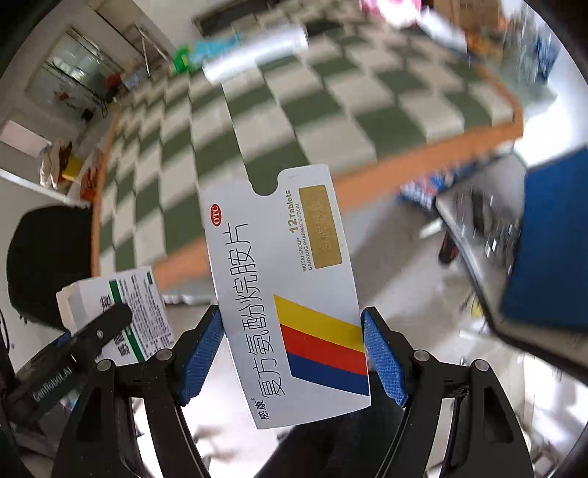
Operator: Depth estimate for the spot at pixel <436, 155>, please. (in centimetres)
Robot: 21.5 centimetres
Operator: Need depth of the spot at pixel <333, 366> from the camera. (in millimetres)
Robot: 111 millimetres
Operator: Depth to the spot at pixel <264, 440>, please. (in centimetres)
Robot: 84.7 centimetres
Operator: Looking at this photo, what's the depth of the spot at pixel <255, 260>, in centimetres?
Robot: 11.2 centimetres
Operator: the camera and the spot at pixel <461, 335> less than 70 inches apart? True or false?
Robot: true
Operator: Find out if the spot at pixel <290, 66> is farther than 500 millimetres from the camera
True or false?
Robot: false
